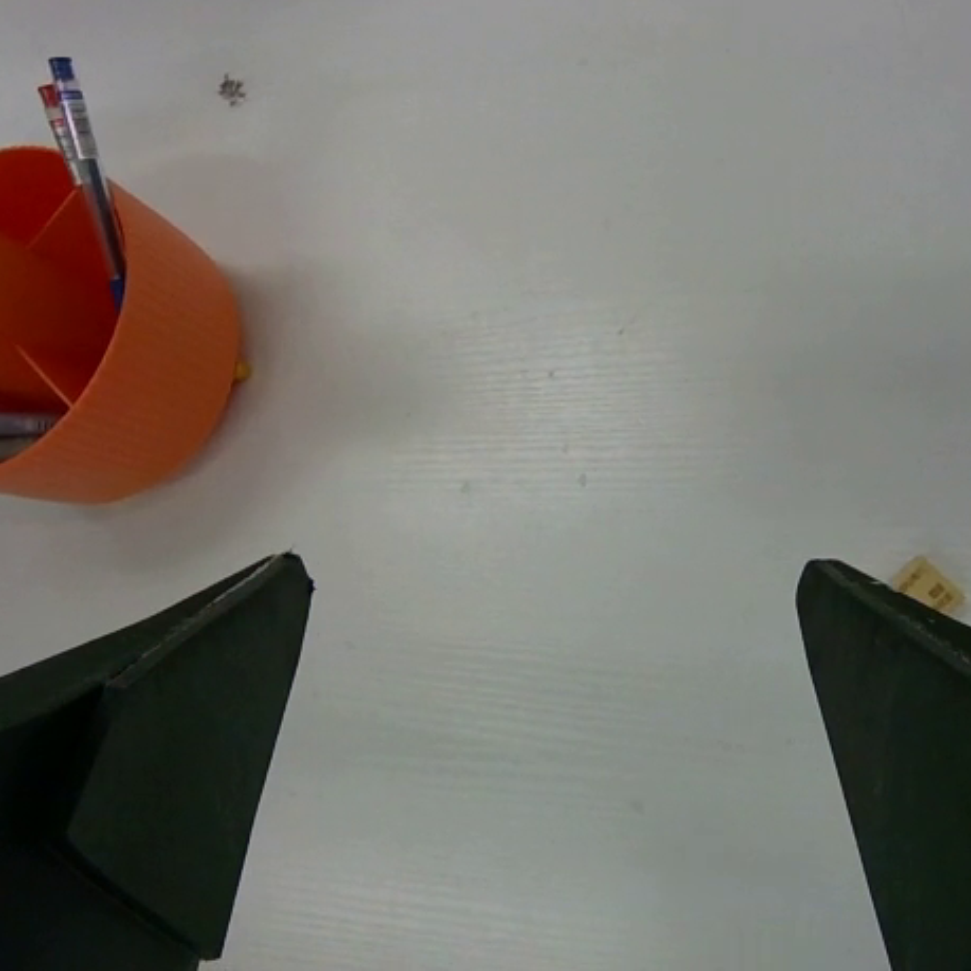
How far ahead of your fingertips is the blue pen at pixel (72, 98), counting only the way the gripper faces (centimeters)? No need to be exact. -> About 23 cm.
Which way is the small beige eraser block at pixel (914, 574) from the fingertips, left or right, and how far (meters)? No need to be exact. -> Right by 0.13 m.
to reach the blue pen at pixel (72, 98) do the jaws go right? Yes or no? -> No.
